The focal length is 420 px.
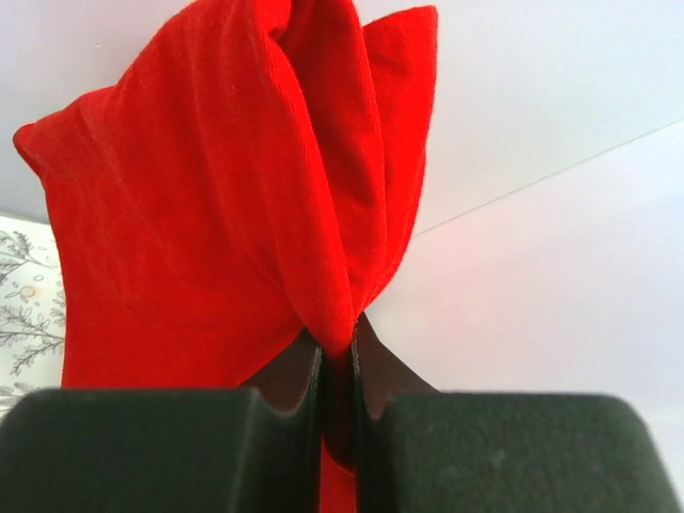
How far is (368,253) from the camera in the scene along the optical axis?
4.81 inches

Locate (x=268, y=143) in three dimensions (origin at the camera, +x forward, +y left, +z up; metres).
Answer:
(0.116, 0.020, 0.033)

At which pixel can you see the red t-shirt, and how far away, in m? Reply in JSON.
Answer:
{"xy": [235, 214], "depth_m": 0.128}

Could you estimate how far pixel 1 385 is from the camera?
29.7cm

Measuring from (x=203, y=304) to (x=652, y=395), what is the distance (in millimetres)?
405

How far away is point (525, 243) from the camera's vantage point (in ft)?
1.495

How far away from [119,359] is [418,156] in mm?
137

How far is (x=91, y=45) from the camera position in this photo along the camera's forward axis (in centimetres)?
21.9

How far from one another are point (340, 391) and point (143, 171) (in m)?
0.101

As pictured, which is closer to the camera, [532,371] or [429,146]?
[429,146]

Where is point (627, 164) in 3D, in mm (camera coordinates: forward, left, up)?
(402, -276, 94)

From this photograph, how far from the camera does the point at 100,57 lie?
0.742ft

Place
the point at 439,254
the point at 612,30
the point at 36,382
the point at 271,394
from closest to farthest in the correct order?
1. the point at 271,394
2. the point at 612,30
3. the point at 36,382
4. the point at 439,254

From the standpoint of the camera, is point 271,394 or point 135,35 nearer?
point 271,394

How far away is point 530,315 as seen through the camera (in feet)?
1.451

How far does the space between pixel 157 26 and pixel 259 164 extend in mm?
153

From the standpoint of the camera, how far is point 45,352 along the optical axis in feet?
1.060

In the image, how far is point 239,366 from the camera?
0.471ft
